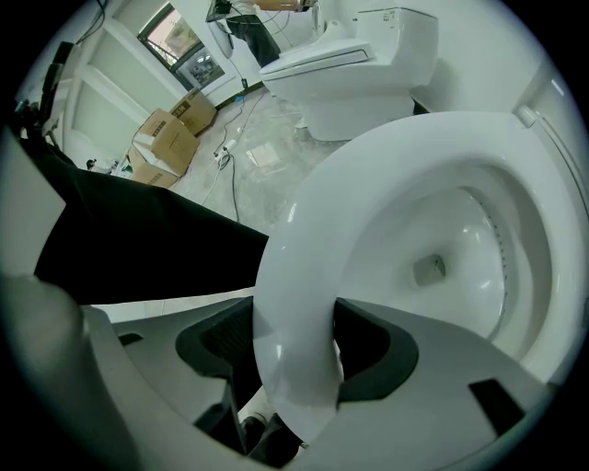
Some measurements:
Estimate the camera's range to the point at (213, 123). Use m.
1.241 m
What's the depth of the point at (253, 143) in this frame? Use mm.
830 mm
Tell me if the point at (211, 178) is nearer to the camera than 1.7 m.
yes
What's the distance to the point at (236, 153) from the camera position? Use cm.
85.1 cm
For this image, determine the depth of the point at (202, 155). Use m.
1.040 m
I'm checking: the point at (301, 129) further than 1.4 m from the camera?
no
